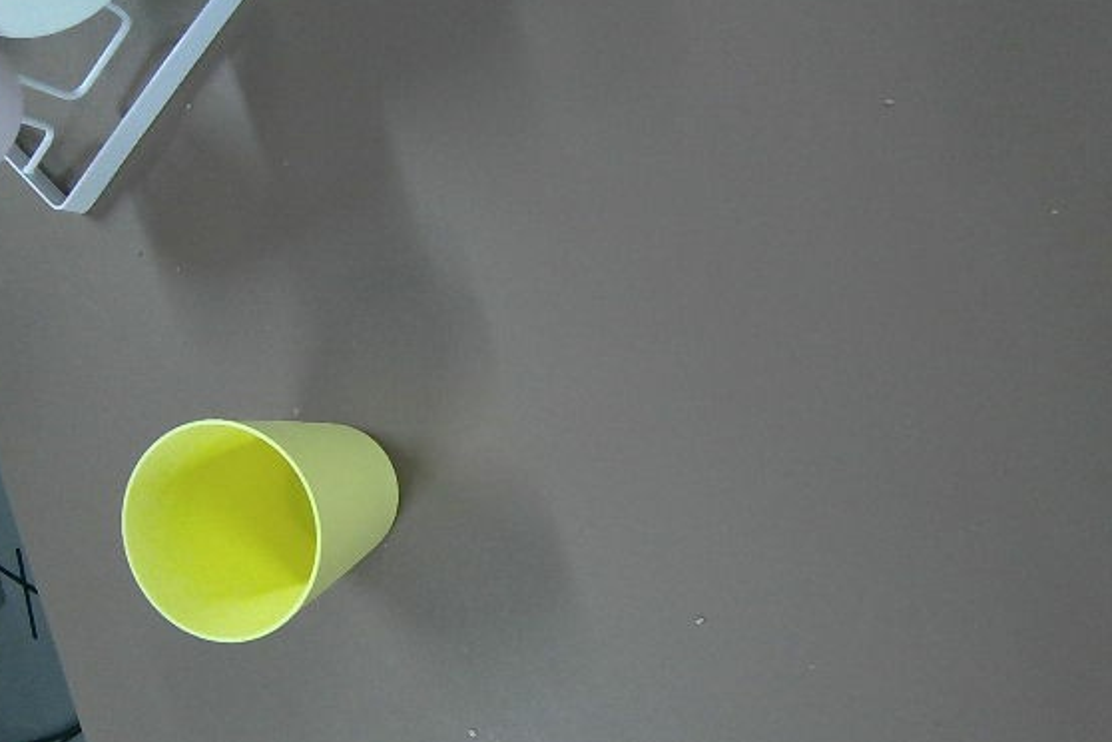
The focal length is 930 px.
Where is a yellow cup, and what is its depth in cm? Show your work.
Location: (248, 525)
Edges: (122, 529), (387, 535)
Apparent size = √((387 - 122)² + (535 - 529)²) = 265 px
True size ≈ 9.7 cm
Distance from the camera = focal length × true size / apparent size = 930 × 9.7 / 265 = 34.0 cm
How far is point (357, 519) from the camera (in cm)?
34.6
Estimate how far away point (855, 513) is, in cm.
34.7
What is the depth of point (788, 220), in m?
0.345
